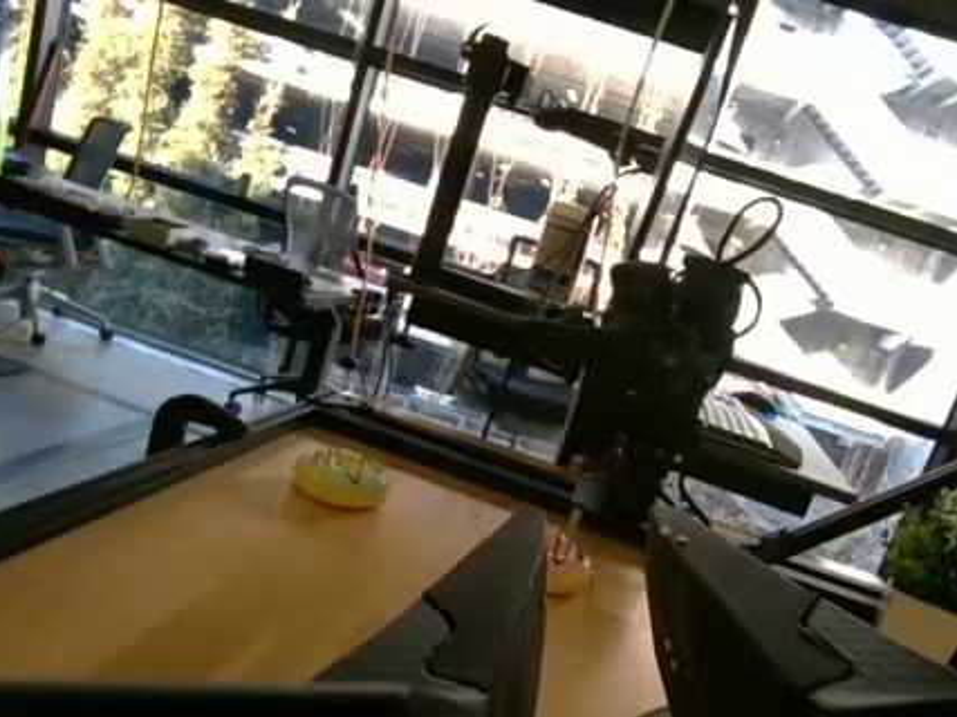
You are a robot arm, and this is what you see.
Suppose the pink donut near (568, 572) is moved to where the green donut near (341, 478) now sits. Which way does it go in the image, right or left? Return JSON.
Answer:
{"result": "left"}
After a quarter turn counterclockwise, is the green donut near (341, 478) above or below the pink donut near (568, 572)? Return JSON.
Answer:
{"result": "below"}
